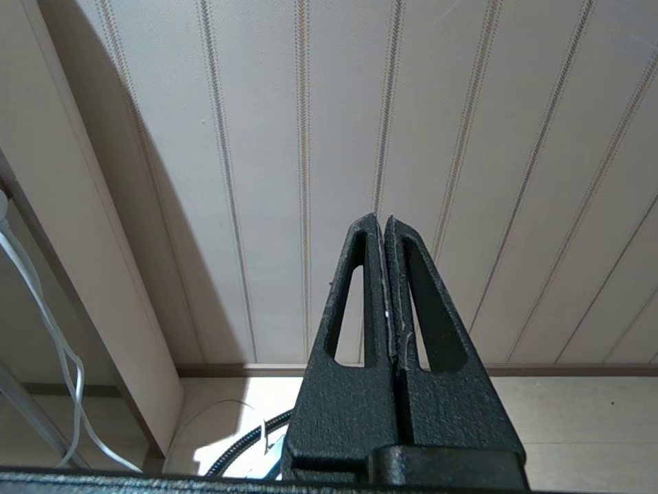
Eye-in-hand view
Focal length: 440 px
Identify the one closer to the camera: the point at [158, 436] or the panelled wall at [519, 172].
The panelled wall at [519, 172].

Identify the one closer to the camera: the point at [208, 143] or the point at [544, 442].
The point at [208, 143].

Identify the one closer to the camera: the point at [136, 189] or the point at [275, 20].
The point at [275, 20].

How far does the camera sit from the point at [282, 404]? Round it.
Approx. 103 cm.

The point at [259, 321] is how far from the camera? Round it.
Approx. 96 cm.

